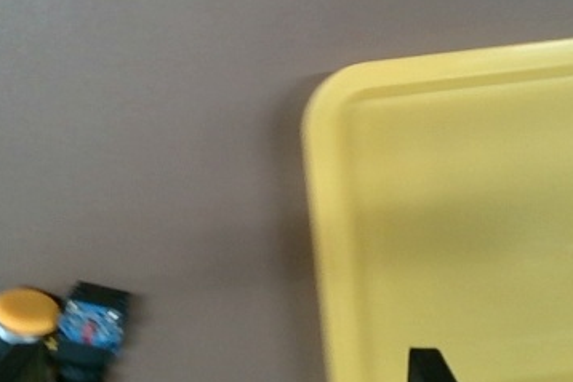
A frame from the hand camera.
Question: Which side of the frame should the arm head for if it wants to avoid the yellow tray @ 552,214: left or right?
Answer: Left.

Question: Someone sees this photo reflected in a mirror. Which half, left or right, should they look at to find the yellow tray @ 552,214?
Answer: Left.

